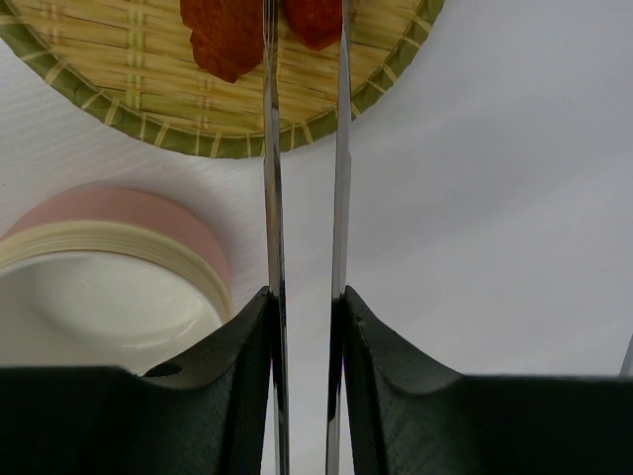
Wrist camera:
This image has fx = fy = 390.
Who's closer to the camera, the spot at (402, 201) or the spot at (368, 304)?
Answer: The spot at (402, 201)
Who's closer to the camera, the spot at (133, 230) or the spot at (412, 87)?
Answer: The spot at (133, 230)
Who's closer to the camera, the spot at (631, 192) or the spot at (549, 139)?
Answer: The spot at (549, 139)
Distance from the spot at (549, 139) to the spot at (402, 201)?
Answer: Around 9.5 cm
What's the camera's distance to the spot at (452, 209)?
Answer: Around 24.1 cm
dist the spot at (412, 87) to the spot at (133, 230)?
Answer: Around 14.8 cm
How far does the spot at (452, 209) sit from the spot at (631, 192)?
Answer: Around 13.6 cm
